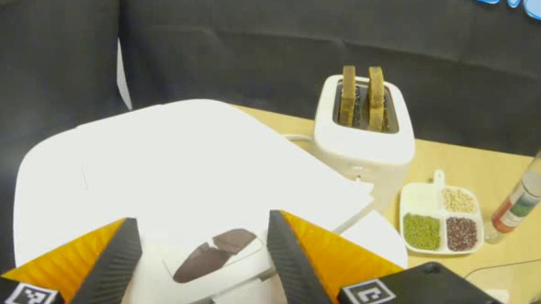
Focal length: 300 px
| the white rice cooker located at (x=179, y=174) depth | 21 cm. |
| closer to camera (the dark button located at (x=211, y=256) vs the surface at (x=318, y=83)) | The dark button located at (x=211, y=256). |
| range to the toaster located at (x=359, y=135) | 33 cm. |
